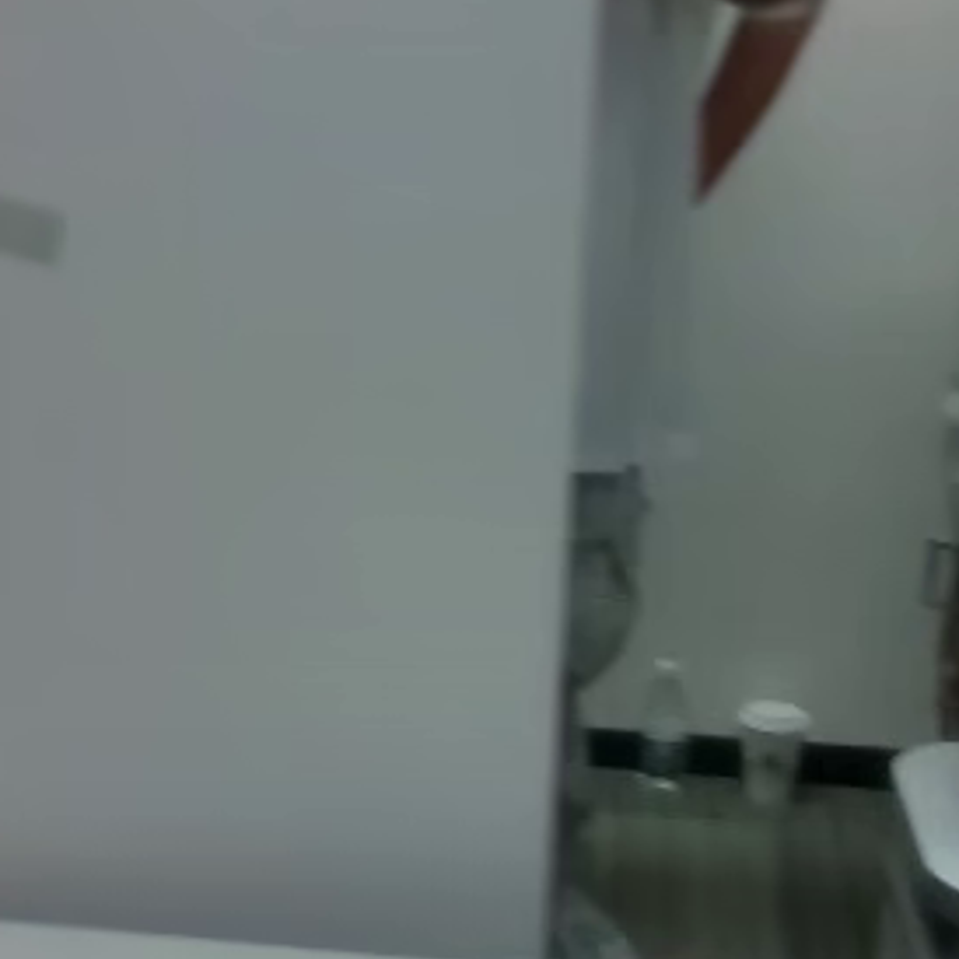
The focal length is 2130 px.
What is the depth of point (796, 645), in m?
2.892
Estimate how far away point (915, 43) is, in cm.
262.4
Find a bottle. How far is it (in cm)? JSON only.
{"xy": [666, 722], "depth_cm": 292.8}
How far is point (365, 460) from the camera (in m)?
0.786
